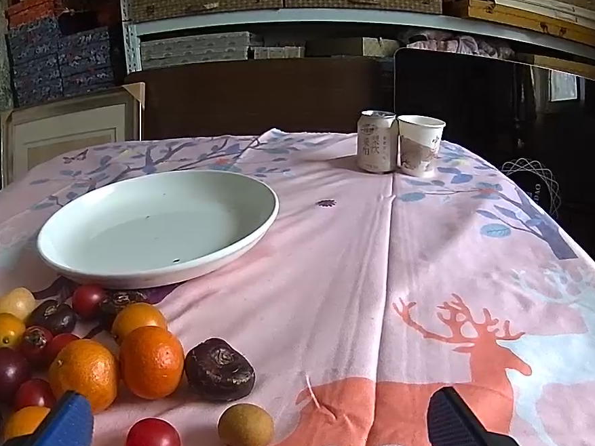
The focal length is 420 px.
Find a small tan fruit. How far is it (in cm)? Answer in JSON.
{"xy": [245, 427], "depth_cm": 20.7}
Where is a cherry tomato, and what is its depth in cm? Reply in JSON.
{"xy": [34, 393], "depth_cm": 22.3}
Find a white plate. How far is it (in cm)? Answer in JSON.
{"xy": [148, 231], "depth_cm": 45.3}
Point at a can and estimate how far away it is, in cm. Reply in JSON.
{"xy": [378, 139], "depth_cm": 59.0}
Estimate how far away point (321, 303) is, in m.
0.334
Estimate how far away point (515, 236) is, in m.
0.400
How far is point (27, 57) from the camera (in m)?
1.402
